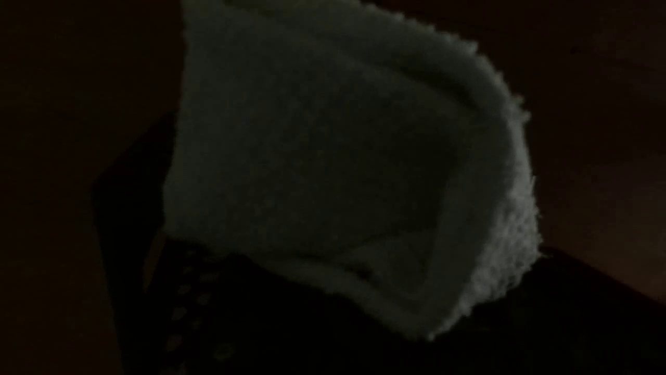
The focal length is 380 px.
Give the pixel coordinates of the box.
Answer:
(122, 219)

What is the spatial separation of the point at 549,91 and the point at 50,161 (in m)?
0.318

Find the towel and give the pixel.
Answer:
[322,155]

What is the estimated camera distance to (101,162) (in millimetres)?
221

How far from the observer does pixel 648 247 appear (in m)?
0.350

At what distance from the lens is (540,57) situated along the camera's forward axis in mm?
256

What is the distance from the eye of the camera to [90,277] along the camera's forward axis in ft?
0.800

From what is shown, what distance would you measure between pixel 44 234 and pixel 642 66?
0.415 meters

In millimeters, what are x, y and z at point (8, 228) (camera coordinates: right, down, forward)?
(-190, 23, 223)

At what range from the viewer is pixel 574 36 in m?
0.255

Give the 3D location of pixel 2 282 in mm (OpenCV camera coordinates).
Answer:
(-202, 57, 233)

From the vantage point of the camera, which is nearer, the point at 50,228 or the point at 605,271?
the point at 50,228

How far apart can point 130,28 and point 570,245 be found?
14.13 inches

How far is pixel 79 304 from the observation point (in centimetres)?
24.9

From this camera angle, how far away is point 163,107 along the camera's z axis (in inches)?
8.57

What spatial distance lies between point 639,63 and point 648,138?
0.064 meters

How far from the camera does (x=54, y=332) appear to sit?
252mm

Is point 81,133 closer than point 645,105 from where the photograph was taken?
Yes

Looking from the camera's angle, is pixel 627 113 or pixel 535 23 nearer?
pixel 535 23
